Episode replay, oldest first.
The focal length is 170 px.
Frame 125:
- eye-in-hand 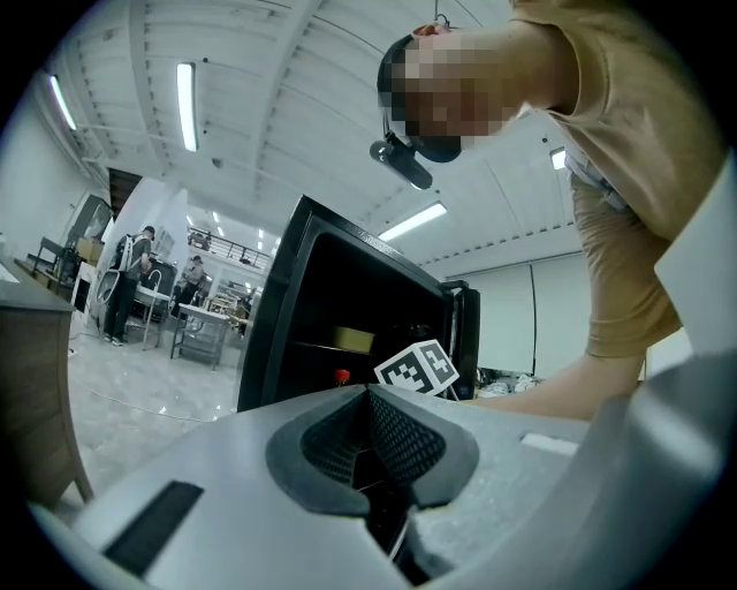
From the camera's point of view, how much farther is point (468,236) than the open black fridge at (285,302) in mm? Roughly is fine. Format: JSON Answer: {"answer_mm": 2581}
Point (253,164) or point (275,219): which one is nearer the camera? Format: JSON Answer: {"answer": "point (253,164)"}
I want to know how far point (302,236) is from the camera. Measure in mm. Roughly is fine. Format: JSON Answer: {"answer_mm": 186}
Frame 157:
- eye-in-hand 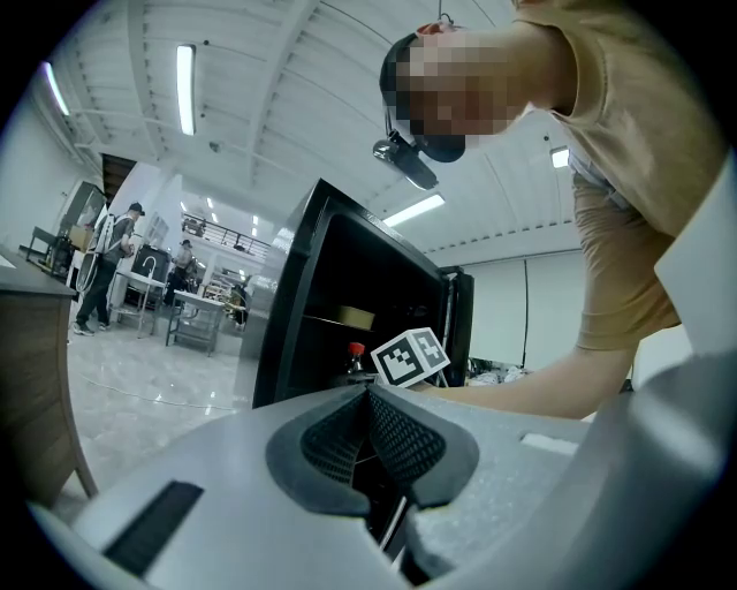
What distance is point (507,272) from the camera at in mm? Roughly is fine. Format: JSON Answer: {"answer_mm": 2671}
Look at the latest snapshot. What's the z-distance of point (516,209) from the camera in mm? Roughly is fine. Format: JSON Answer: {"answer_mm": 1953}
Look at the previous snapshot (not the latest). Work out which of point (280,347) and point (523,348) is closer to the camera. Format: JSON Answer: {"answer": "point (280,347)"}
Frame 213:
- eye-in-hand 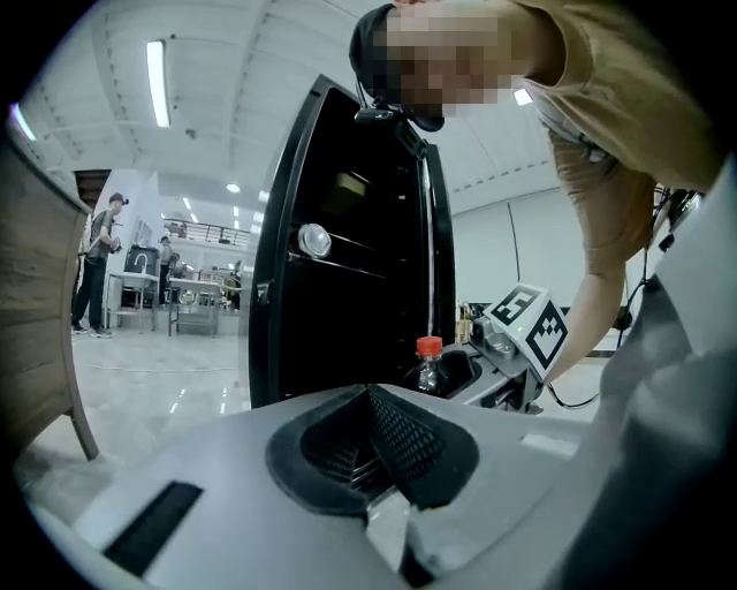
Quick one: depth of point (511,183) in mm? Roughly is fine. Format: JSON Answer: {"answer_mm": 2218}
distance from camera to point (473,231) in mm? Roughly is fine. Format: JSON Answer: {"answer_mm": 2978}
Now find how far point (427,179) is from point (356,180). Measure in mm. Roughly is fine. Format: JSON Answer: {"answer_mm": 206}
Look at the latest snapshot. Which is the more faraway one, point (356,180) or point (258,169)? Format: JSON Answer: {"answer": "point (258,169)"}
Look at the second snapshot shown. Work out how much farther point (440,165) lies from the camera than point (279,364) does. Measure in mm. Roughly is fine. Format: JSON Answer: {"answer_mm": 1450}
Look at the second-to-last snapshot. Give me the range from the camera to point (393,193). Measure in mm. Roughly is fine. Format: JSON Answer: {"answer_mm": 2257}
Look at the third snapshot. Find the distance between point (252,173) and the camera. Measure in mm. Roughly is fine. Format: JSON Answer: {"answer_mm": 2392}
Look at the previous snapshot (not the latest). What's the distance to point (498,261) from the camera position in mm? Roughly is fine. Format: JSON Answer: {"answer_mm": 2831}
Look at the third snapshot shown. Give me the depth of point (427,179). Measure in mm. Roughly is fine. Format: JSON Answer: {"answer_mm": 432}
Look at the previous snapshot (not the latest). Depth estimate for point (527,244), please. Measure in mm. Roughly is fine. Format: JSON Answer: {"answer_mm": 2309}
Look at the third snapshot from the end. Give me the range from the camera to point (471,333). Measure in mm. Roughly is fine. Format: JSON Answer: {"answer_mm": 352}
